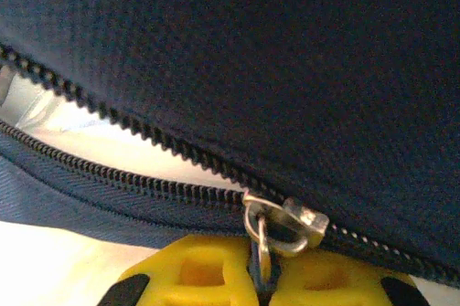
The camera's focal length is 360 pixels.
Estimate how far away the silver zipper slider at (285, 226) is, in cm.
6.6
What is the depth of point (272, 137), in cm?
6.4
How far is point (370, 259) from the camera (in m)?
0.067
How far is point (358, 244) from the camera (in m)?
0.067
